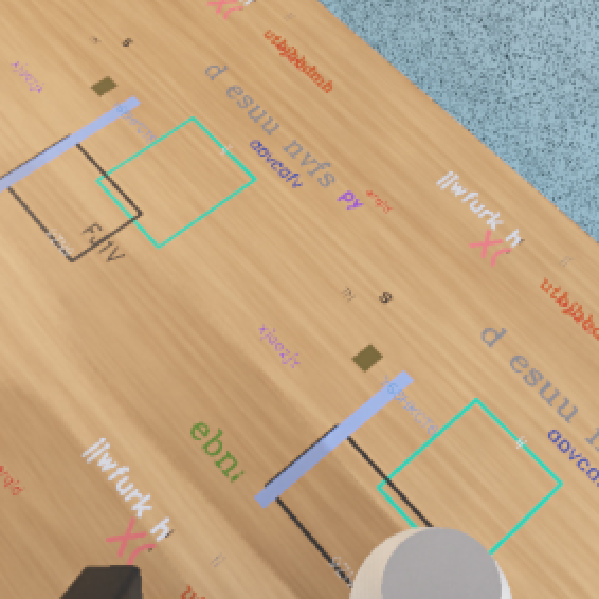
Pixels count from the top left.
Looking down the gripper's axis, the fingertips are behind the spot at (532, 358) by 10 in.
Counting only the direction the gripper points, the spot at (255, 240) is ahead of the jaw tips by 12 in.
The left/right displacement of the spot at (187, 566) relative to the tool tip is 3 in to the left.
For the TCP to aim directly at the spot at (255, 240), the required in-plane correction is 3 in to the left and 2 in up.
